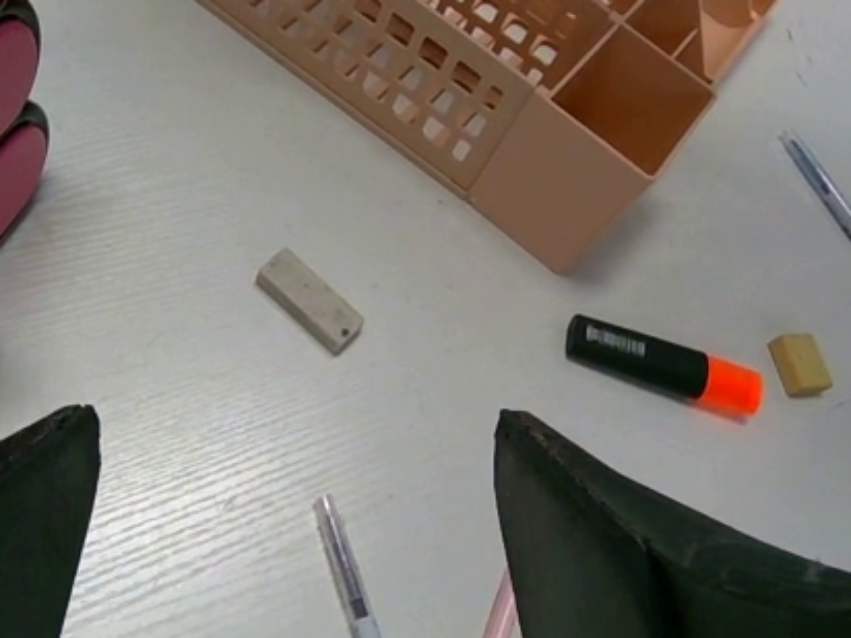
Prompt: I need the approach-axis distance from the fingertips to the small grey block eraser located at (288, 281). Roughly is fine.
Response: In the pointing direction, the distance still to close between the jaws and the small grey block eraser located at (288, 281) is 19cm.

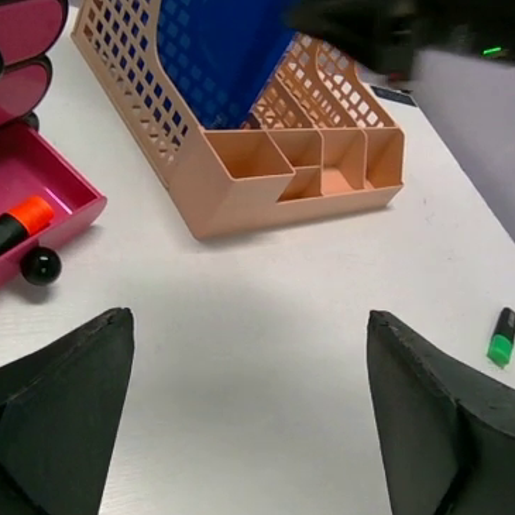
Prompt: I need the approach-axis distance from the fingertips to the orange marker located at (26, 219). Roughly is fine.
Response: In the pointing direction, the distance still to close between the jaws and the orange marker located at (26, 219) is 22cm.

